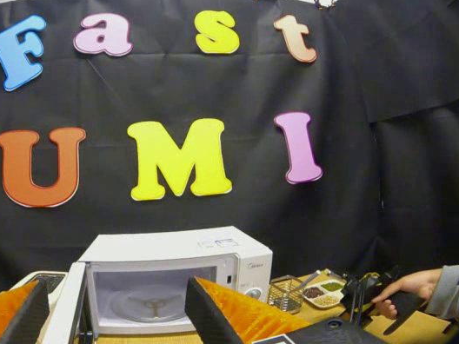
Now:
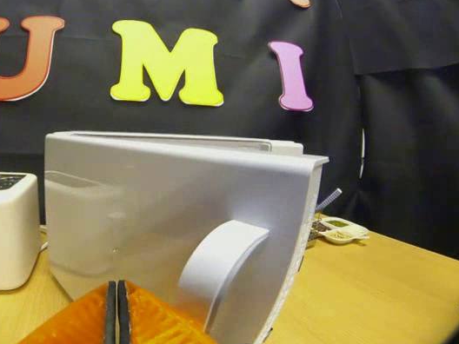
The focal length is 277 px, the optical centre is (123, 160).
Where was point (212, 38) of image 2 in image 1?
[219, 126]
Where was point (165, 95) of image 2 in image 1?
[178, 191]
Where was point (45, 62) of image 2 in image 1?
[74, 173]
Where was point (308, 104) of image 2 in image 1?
[316, 173]
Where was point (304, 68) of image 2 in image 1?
[312, 134]
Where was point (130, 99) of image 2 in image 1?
[149, 198]
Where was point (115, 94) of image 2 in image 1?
[135, 195]
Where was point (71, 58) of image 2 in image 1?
[96, 166]
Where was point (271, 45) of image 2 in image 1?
[277, 120]
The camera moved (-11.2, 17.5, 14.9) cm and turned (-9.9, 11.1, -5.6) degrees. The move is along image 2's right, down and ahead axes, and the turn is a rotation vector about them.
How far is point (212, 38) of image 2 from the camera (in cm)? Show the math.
In image 1: (219, 126)
Lens distortion: too large to triangulate
Depth by eye ≈ 78.7 cm
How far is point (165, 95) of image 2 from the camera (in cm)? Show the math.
In image 1: (178, 191)
Lens distortion: too large to triangulate
Depth by eye ≈ 76.8 cm
